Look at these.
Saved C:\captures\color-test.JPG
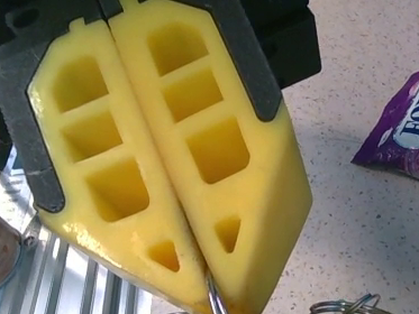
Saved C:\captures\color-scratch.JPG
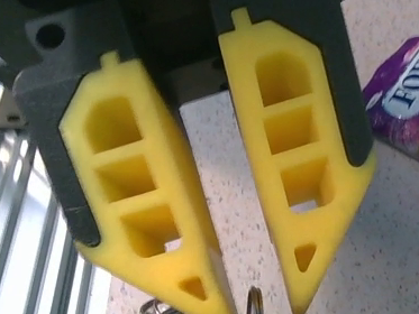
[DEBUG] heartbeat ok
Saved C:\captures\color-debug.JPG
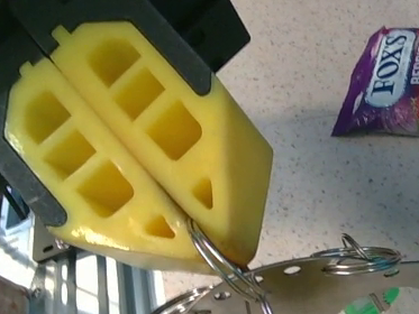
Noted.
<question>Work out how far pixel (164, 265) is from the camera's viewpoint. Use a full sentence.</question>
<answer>From the viewpoint of this photo, pixel (164, 265) is 9.9 cm away.</answer>
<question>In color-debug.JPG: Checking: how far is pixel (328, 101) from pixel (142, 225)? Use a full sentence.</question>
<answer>The direct distance between pixel (328, 101) and pixel (142, 225) works out to 36.2 cm.</answer>
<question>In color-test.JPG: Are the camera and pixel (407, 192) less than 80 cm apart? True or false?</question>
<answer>True.</answer>
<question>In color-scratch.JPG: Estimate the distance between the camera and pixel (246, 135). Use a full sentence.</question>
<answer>The estimated depth of pixel (246, 135) from the camera is 9.2 cm.</answer>
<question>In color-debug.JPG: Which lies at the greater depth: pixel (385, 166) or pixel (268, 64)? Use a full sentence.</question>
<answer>In terms of distance to the camera, between pixel (385, 166) and pixel (268, 64) the larger belongs to pixel (268, 64).</answer>
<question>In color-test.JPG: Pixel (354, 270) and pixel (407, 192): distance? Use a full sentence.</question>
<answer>The distance of pixel (354, 270) from pixel (407, 192) is about 9.1 cm.</answer>
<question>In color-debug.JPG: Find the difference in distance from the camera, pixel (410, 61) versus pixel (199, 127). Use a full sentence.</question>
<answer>The depth gap between pixel (199, 127) and the farther pixel (410, 61) is 27.7 cm.</answer>
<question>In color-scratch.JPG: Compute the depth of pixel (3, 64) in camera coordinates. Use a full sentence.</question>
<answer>Measured from the camera, pixel (3, 64) is 12.1 cm away.</answer>
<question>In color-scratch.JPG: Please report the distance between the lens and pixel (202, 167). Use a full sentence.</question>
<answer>From where the picture was taken, pixel (202, 167) is about 37.5 cm away.</answer>
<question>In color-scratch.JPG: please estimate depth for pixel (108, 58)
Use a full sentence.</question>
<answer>The scene depth at pixel (108, 58) is 9.6 cm.</answer>
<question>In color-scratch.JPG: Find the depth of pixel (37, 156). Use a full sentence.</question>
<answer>From the lens, pixel (37, 156) is about 38.9 cm away.</answer>
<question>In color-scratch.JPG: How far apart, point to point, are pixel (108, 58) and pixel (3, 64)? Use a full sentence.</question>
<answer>The distance of pixel (108, 58) from pixel (3, 64) is about 4.1 cm.</answer>
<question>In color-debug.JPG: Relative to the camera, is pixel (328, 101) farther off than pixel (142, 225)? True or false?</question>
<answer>True.</answer>
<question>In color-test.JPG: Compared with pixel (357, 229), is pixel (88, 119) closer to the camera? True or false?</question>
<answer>True.</answer>
